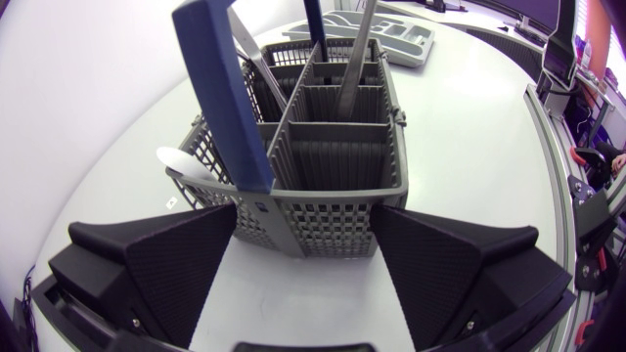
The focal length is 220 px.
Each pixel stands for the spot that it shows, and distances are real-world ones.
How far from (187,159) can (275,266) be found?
128 millimetres

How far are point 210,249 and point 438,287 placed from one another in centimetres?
8.2

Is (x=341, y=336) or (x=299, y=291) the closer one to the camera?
(x=341, y=336)

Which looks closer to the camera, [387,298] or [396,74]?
[387,298]

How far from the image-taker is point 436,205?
20.3 cm

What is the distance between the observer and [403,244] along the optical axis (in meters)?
0.073

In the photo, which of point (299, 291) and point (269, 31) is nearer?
point (299, 291)

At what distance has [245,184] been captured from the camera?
10.5 centimetres

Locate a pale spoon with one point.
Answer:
[184, 164]

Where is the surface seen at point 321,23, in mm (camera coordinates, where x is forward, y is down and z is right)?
(229, -162, 21)

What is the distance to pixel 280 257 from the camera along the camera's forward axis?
0.649ft

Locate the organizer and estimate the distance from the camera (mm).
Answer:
[391, 39], 436 mm

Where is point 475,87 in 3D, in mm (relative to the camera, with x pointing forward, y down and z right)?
(335, -147, 352)

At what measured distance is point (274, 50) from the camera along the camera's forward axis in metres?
0.263

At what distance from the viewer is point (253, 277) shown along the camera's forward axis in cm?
18.7

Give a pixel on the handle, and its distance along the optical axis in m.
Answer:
[220, 88], 0.070 m

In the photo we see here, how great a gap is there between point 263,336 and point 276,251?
0.087 meters

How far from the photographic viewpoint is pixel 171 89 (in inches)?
22.12

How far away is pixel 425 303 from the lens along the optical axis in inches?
2.08

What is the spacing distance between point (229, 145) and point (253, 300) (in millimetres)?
161
